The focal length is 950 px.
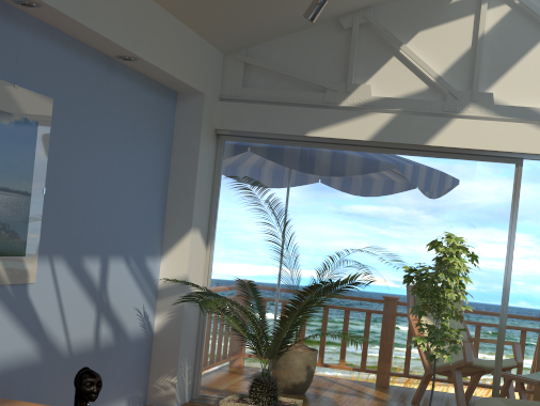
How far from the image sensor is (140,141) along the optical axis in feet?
19.9

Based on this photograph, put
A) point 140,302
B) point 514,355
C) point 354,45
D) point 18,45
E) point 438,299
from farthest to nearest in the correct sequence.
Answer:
point 514,355 → point 354,45 → point 140,302 → point 438,299 → point 18,45

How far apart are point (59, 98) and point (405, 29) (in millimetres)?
2819

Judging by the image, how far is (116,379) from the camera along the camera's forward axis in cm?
602

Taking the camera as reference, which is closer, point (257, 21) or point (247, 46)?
point (257, 21)

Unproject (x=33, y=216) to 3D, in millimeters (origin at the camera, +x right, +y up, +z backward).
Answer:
(-1177, -68, -4743)

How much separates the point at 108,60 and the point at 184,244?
5.27 ft

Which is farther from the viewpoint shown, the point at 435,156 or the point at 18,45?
the point at 435,156

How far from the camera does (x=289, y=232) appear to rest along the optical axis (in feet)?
22.6

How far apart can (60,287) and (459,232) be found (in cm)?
288

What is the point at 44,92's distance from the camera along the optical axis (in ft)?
15.6

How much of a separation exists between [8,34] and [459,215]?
3.47 m

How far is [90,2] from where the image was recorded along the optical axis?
4.73 m

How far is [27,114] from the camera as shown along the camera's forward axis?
4.60 m

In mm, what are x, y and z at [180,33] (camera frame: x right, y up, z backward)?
(-561, 1065, -6045)

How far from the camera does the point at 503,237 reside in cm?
653

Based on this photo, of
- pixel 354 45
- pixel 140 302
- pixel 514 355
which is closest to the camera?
pixel 140 302

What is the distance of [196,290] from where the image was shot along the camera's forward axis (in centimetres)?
685

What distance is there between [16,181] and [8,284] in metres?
0.50

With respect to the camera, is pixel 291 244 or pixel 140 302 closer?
pixel 140 302

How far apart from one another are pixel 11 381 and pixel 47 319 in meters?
0.44

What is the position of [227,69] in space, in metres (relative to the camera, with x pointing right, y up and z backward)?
(-0.31, 0.97, -6.97)

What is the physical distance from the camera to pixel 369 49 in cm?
679
